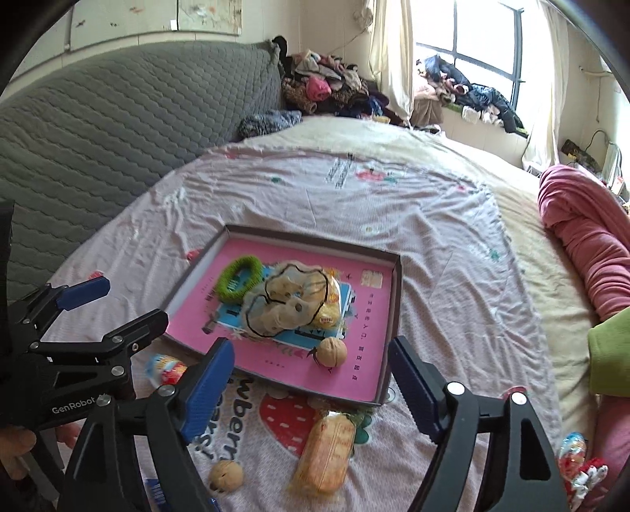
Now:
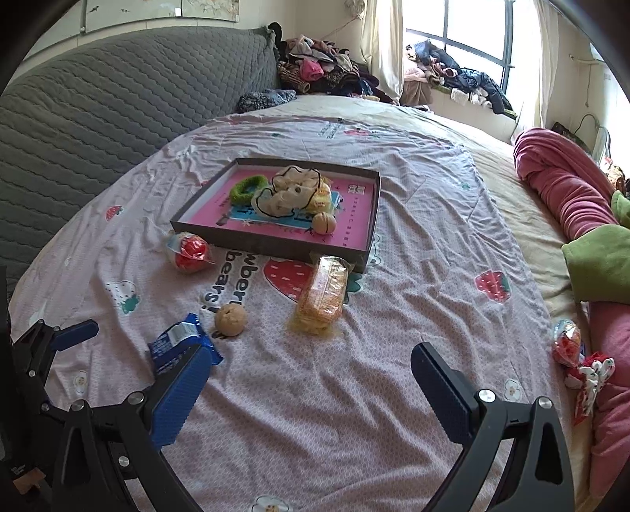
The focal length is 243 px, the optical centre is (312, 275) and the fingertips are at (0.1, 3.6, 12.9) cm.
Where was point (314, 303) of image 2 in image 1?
[316, 478]
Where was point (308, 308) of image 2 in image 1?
[308, 483]
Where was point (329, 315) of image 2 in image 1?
[331, 488]
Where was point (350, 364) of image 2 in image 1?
out of view
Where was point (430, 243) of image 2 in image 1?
[454, 365]
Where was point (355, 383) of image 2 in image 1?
out of view
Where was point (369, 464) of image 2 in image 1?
out of view
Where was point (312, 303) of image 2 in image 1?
[313, 478]
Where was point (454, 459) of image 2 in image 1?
out of view
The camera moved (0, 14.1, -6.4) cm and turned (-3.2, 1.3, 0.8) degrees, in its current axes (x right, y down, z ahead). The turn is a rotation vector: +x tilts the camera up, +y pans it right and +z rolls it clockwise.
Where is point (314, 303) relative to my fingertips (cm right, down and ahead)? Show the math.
Same point in image 1: (316, 478)
Lens distortion: too large to triangulate
Estimated depth ≈ 22.9 cm
Right of the camera = (x − centre x) × depth / focal length = (314 − 312) × 22.9 / 243 = 0.2 cm
Down from the camera = (y − centre y) × depth / focal length = (303 − 275) × 22.9 / 243 = 2.6 cm
Offset = (right, down, depth) − fingertips = (0.2, 2.6, 22.9) − (0.1, 3.6, 12.9) = (0.1, -1.0, 10.0) cm
Would the fingertips close on that exact spot? no
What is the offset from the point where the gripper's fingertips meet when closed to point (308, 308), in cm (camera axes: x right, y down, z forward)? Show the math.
Same point in image 1: (308, 483)
Lens distortion: too large to triangulate
Estimated depth ≈ 22.7 cm
Right of the camera = (x − centre x) × depth / focal length = (308 − 312) × 22.7 / 243 = -0.4 cm
Down from the camera = (y − centre y) × depth / focal length = (308 − 275) × 22.7 / 243 = 3.1 cm
Offset = (right, down, depth) − fingertips = (-0.4, 3.1, 22.7) − (0.1, 3.6, 12.9) = (-0.5, -0.5, 9.8) cm
Would the fingertips close on that exact spot? no
